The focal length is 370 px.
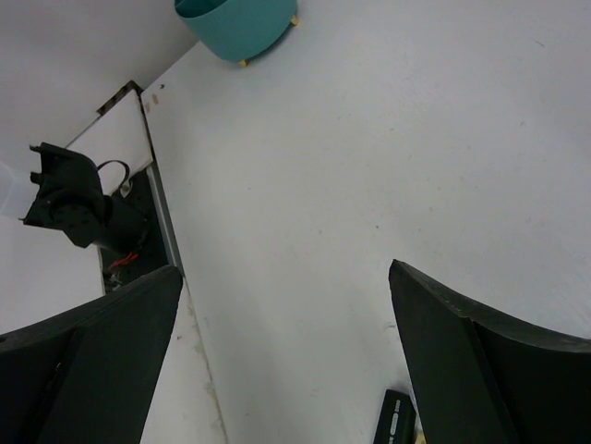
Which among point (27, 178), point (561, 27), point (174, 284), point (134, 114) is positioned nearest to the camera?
point (174, 284)

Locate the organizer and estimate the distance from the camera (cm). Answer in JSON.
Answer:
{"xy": [241, 28], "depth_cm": 43.8}

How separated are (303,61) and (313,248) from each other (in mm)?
249

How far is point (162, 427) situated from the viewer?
361mm

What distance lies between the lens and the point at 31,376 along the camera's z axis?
0.067 m

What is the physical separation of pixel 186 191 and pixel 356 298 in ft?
0.891

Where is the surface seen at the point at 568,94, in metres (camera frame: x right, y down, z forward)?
(0.220, -0.105, 0.292)

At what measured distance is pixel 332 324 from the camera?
31.8 cm

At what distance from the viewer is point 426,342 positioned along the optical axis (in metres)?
0.109

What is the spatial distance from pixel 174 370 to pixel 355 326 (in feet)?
0.669

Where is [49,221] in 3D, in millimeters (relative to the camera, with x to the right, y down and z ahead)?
(-257, -3, 375)

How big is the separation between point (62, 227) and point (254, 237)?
204mm

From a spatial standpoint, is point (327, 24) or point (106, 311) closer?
point (106, 311)

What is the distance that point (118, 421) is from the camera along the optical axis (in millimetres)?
98

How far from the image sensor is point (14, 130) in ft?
2.080

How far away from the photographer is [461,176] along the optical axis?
0.311 meters

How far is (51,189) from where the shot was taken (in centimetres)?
35.7

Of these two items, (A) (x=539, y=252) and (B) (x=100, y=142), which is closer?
(A) (x=539, y=252)
